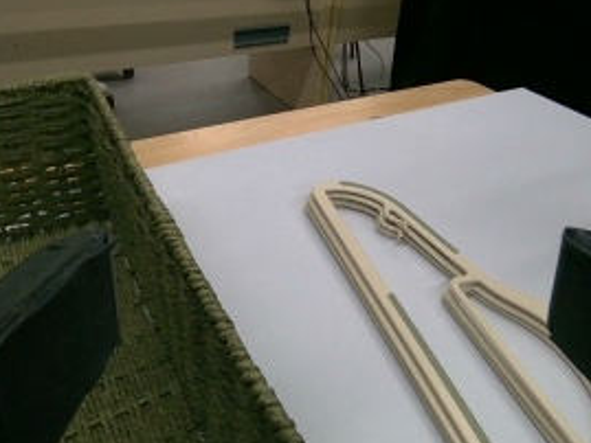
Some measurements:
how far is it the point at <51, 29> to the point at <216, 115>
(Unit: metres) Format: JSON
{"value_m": 0.74}
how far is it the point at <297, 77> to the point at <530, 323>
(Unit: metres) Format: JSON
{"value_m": 1.69}
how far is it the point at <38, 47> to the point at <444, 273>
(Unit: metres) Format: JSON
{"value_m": 1.30}
